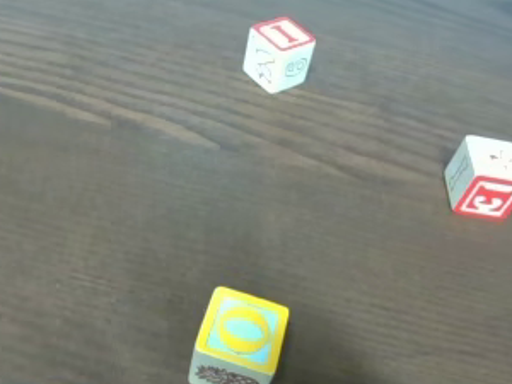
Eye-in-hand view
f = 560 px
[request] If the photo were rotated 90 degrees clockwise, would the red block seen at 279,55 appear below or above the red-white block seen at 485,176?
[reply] above
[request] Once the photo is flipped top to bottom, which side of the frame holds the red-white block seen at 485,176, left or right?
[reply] right
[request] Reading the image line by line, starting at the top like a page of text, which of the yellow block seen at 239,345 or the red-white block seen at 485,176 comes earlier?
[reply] the red-white block
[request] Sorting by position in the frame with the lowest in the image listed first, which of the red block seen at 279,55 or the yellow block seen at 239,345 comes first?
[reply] the yellow block
